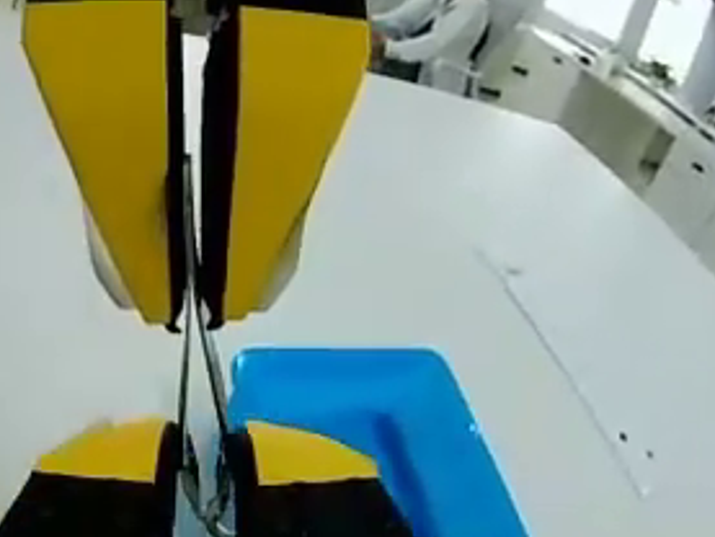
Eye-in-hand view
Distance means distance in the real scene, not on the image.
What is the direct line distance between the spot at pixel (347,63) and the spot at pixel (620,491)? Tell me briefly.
About 398 millimeters, straight-line.
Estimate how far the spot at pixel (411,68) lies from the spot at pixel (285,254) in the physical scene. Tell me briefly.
Approximately 2259 millimeters.
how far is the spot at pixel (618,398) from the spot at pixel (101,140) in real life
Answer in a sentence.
That's roughly 481 millimeters.
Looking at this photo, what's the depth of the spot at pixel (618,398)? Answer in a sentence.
I'd estimate 438 millimeters.
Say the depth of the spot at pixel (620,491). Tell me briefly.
Around 351 millimeters.
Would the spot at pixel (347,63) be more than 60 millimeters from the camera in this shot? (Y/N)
Y.
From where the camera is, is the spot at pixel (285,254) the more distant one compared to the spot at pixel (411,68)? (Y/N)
N.
